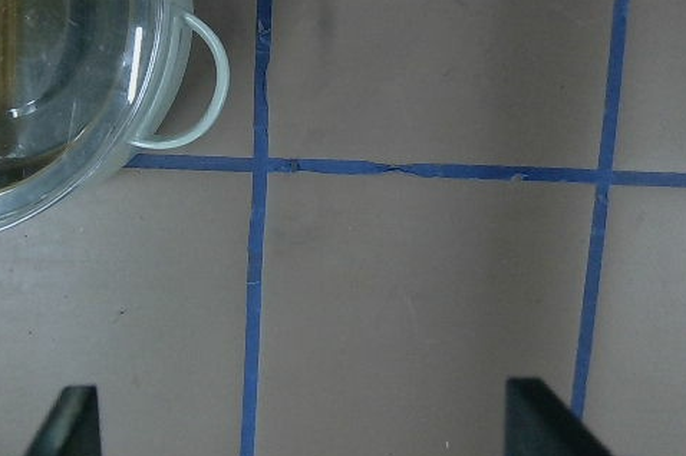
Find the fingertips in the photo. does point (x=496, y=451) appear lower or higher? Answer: In the photo, point (x=496, y=451) appears lower than the fingertips.
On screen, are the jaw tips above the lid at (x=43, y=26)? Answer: No.
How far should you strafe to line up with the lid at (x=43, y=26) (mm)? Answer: About 138 mm to the left.
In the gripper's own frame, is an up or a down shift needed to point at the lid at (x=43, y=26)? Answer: Move up.
